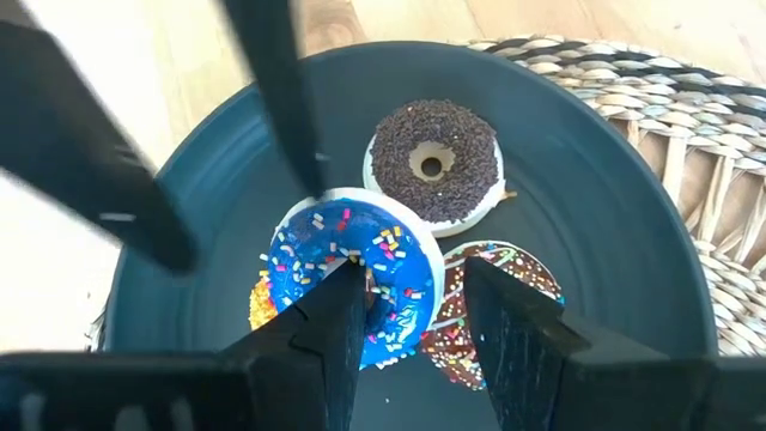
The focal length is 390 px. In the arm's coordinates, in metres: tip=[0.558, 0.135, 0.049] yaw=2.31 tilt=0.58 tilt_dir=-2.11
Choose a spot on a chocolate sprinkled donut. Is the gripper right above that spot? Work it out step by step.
Chocolate sprinkled donut: at (448, 343)
Where the gripper would land: (419, 279)
Gap right in the image ~ 0.008 m
Gap up in the image ~ -0.019 m
Image right, in the arm's axes = (cos(yaw), sin(yaw)) = (cos(2.31), sin(2.31)) = (-0.674, 0.739)
Image up, in the arm's axes = (-sin(yaw), cos(yaw)) = (-0.739, -0.674)
Move = gap right * image right + gap up * image up = 0.008 * (-0.674, 0.739) + (-0.019) * (-0.739, -0.674) = (0.009, 0.019) m
New position = tip + move = (0.558, 0.135) + (0.009, 0.019) = (0.567, 0.154) m
Distance to move = sqrt(0.009**2 + 0.019**2) = 0.021 m
Lined up (within 0.02 m)? 0.021 >= 0.02, so no
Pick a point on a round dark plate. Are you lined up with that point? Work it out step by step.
Round dark plate: at (591, 217)
Where the gripper would land: (419, 279)
Gap right in the image ~ 0.057 m
Gap up in the image ~ 0.022 m
Image right, in the arm's axes = (cos(yaw), sin(yaw)) = (cos(2.31), sin(2.31)) = (-0.674, 0.739)
Image up, in the arm's axes = (-sin(yaw), cos(yaw)) = (-0.739, -0.674)
Move = gap right * image right + gap up * image up = 0.057 * (-0.674, 0.739) + 0.022 * (-0.739, -0.674) = (-0.055, 0.027) m
New position = tip + move = (0.558, 0.135) + (-0.055, 0.027) = (0.503, 0.162) m
Distance to move = sqrt((-0.055)**2 + 0.027**2) = 0.061 m
Lined up (within 0.02 m)? 0.061 >= 0.02, so no
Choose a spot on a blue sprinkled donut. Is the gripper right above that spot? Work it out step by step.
Blue sprinkled donut: at (339, 229)
Where the gripper would land: (419, 279)
Gap right in the image ~ -0.018 m
Gap up in the image ~ 0.012 m
Image right, in the arm's axes = (cos(yaw), sin(yaw)) = (cos(2.31), sin(2.31)) = (-0.674, 0.739)
Image up, in the arm's axes = (-sin(yaw), cos(yaw)) = (-0.739, -0.674)
Move = gap right * image right + gap up * image up = -0.018 * (-0.674, 0.739) + 0.012 * (-0.739, -0.674) = (0.003, -0.021) m
New position = tip + move = (0.558, 0.135) + (0.003, -0.021) = (0.561, 0.114) m
Distance to move = sqrt(0.003**2 + (-0.021)**2) = 0.021 m
Lined up (within 0.02 m)? 0.021 >= 0.02, so no
